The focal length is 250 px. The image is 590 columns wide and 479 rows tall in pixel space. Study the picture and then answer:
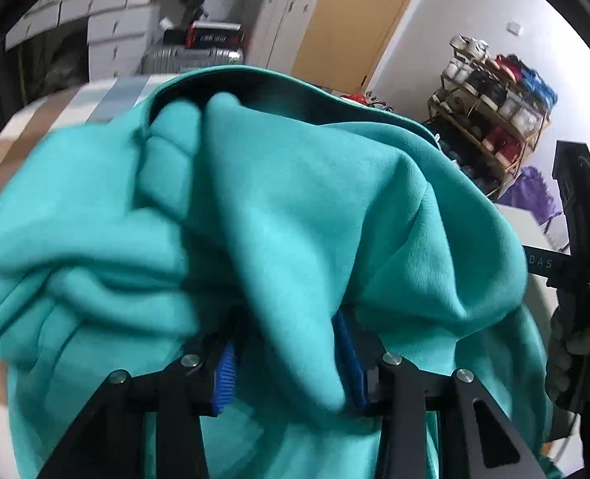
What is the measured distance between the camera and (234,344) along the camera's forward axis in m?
0.081

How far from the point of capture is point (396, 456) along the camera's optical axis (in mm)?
36

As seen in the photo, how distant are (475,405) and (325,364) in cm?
5.2

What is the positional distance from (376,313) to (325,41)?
1984mm

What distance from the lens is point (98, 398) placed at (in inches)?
1.76

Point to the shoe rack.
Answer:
(494, 114)

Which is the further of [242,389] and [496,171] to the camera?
[496,171]

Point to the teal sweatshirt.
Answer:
(290, 200)

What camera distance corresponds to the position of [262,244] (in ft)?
0.261

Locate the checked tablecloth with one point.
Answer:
(97, 98)

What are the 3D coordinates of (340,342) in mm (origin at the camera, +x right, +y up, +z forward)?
(17, -37, 84)

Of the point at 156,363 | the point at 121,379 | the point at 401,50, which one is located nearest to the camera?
the point at 121,379

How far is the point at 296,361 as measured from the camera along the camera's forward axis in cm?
7.2

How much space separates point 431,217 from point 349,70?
2.111 metres

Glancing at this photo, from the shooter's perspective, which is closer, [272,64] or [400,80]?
[272,64]

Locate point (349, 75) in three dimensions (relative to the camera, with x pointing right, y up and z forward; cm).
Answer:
(44.6, 133.8, 170.9)

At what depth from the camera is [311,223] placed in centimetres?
8.8

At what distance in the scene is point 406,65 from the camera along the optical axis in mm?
1432

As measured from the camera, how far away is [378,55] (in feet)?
5.145

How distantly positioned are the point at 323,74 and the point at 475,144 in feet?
4.149
